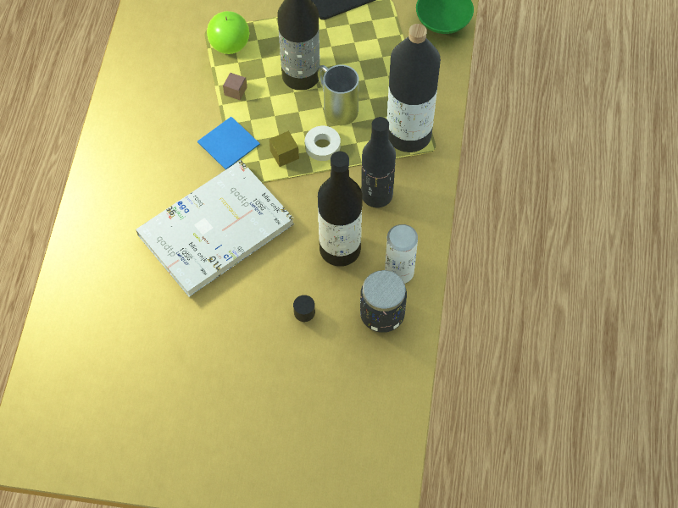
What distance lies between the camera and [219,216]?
2212mm

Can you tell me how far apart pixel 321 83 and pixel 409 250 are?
0.454 metres

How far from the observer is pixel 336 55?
2.412m

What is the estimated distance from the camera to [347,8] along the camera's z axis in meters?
2.458

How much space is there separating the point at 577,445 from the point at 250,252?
102.2 cm

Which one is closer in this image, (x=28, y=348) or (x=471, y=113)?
(x=28, y=348)

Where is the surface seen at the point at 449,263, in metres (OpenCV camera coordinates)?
(0.276, 0.024, 3.005)

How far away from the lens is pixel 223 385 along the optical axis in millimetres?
2080

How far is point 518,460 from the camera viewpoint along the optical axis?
9.069 feet

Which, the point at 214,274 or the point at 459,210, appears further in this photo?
the point at 459,210

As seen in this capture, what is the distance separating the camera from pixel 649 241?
303.3 cm

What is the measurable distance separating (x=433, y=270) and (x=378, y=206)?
16.4cm

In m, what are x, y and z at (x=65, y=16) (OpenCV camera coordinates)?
(-0.766, -0.666, 3.379)

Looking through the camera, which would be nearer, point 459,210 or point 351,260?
point 351,260

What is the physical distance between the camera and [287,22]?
220.4 centimetres

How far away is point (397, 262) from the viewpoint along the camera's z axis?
6.868ft

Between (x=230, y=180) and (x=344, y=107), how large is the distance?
0.846 feet
